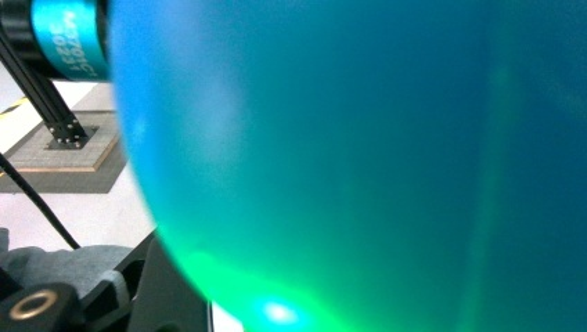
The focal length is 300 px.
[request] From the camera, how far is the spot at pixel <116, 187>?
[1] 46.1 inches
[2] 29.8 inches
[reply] 1
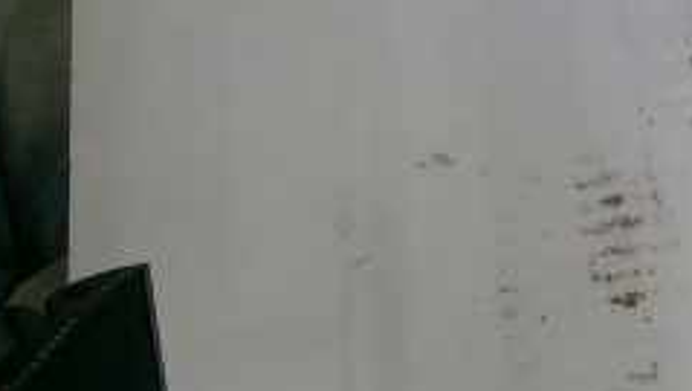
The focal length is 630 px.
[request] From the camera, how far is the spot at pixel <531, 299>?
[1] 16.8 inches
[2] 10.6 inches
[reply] 2
